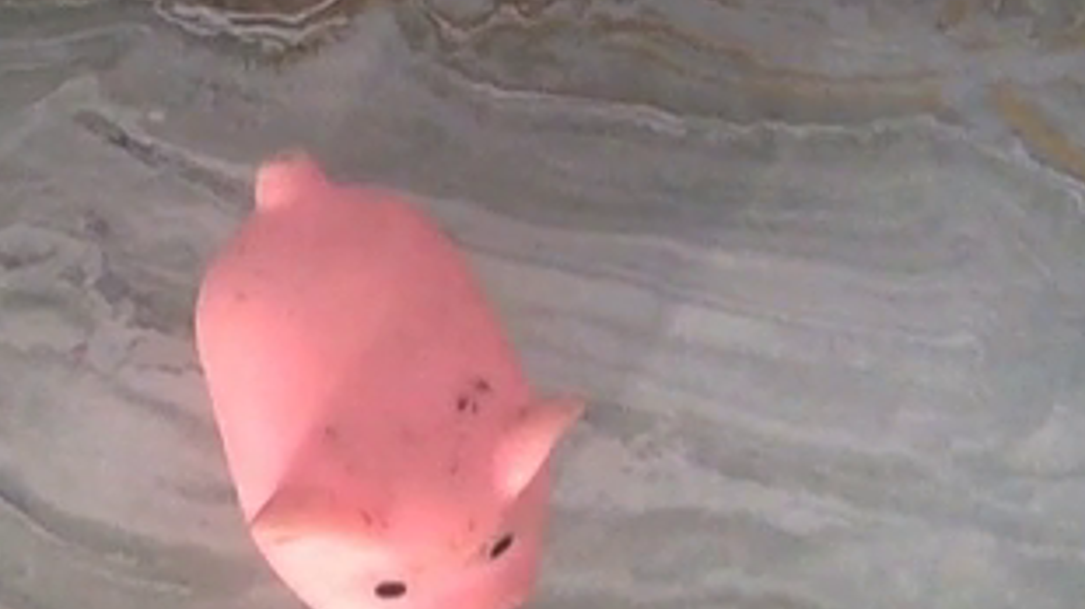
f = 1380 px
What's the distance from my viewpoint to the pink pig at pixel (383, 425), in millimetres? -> Around 128 millimetres.
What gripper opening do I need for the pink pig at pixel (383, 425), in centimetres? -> It's about 3.1 centimetres across.
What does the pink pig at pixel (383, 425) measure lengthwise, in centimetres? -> Around 4.5 centimetres long.
